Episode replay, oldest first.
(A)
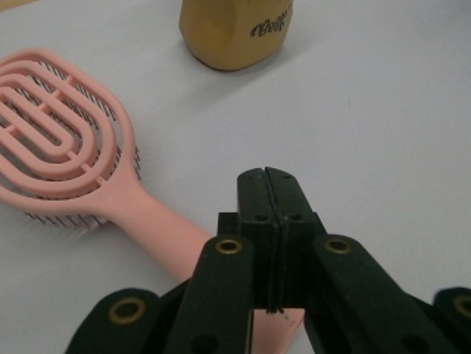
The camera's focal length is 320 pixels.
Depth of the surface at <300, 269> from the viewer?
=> 72 millimetres
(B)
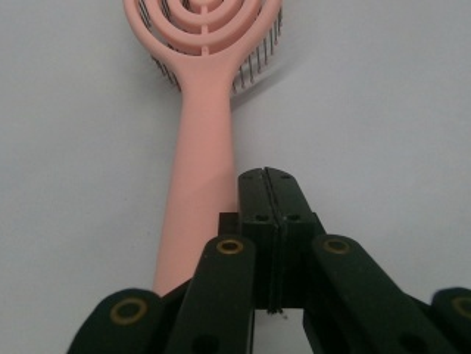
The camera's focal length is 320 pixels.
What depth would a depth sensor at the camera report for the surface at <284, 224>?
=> 72 millimetres
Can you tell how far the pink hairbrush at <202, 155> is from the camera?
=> 102 millimetres
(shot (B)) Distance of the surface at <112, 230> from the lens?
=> 133 millimetres
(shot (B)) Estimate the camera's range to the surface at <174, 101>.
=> 157 millimetres
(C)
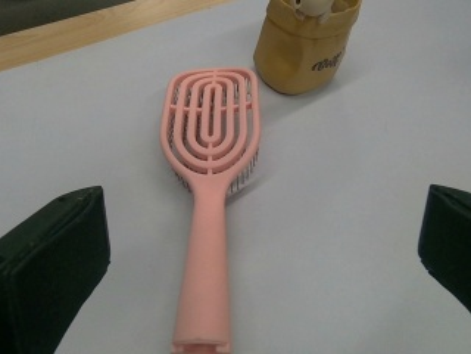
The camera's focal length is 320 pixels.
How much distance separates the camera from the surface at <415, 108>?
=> 309 millimetres
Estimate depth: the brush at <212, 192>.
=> 213 millimetres
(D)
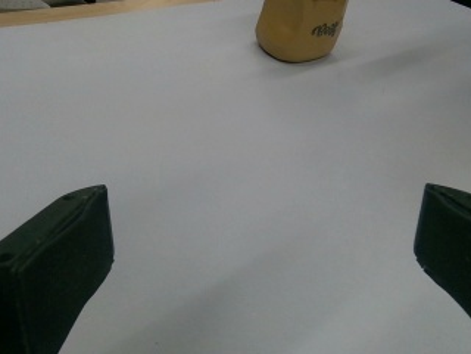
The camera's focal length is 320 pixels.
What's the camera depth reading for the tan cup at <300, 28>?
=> 290 millimetres
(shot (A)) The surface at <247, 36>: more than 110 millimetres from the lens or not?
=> Yes
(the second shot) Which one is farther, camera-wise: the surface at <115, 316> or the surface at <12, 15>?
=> The surface at <12, 15>
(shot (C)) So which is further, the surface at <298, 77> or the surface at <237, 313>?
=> The surface at <298, 77>
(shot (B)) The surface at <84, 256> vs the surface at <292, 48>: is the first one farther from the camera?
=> No
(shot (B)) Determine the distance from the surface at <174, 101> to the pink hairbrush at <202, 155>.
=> 65 millimetres
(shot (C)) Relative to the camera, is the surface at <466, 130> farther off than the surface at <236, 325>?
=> Yes
